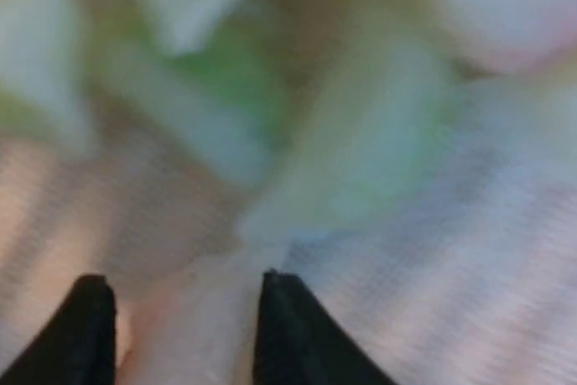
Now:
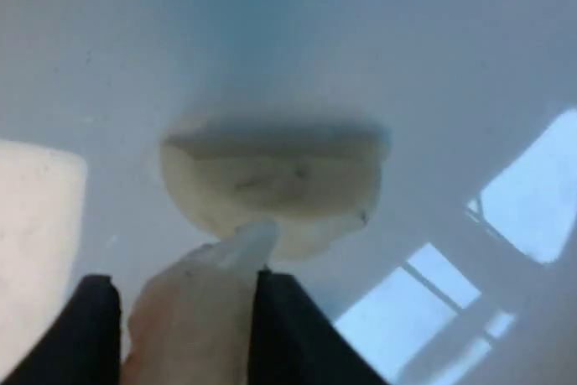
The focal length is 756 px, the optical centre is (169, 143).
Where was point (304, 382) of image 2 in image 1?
on the gripper
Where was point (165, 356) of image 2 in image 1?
moved
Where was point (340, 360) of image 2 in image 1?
on the gripper
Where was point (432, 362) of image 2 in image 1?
out of view
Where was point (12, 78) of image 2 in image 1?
out of view
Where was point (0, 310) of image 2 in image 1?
out of view
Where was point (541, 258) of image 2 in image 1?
out of view
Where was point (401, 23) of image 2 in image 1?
out of view
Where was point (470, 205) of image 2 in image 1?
out of view
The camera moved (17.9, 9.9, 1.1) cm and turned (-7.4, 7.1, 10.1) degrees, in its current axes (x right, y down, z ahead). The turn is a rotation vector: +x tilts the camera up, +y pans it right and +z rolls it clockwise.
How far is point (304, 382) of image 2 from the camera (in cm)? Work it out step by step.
Same point in image 1: it moves with the camera, so can't triangulate
Depth ≈ 8.4 cm
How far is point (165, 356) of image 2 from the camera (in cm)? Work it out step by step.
Same point in image 1: it moved, so can't triangulate
Depth ≈ 11.2 cm
